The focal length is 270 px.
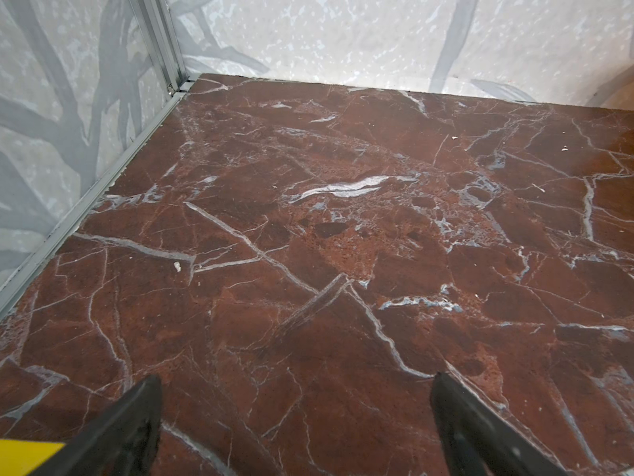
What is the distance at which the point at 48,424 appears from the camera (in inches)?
5.26

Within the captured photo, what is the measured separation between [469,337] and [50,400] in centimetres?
25.1

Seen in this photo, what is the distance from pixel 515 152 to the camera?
29.3 cm

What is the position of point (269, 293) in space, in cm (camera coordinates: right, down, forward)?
(-3.4, 3.6, 18.6)

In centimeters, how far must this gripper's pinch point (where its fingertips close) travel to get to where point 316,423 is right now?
6.6

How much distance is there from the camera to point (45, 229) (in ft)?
0.835

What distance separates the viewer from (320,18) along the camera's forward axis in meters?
0.345

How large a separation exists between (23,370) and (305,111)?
0.322 m

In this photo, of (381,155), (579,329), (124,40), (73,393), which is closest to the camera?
(73,393)

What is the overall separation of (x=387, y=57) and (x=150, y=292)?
15.37 inches

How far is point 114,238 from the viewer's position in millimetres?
202

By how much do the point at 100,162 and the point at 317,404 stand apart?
0.356 metres

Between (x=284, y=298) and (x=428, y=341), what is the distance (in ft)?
0.316

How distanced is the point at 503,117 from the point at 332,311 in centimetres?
31.6

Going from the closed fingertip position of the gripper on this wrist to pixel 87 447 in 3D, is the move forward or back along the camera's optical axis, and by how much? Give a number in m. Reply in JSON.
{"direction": "back", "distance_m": 0.034}

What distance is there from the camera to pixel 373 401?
0.153 m

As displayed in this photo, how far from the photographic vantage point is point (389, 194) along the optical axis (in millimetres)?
248

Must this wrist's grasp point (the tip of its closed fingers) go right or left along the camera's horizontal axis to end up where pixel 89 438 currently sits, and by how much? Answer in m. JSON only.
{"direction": "left", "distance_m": 0.050}

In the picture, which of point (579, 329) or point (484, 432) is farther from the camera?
point (579, 329)

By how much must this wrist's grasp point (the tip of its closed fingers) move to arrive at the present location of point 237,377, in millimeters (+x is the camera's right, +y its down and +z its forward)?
(-40, 27, 59)

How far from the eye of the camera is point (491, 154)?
0.289 m

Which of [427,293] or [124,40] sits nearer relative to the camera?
[427,293]

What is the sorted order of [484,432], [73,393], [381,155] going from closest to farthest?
[484,432], [73,393], [381,155]

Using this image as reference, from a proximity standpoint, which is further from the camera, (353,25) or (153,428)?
(353,25)

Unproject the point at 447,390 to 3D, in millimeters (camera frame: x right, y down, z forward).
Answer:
(41, 45, 88)

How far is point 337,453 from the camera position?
138mm

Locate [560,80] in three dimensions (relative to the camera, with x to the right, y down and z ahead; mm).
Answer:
(317, -192, 370)
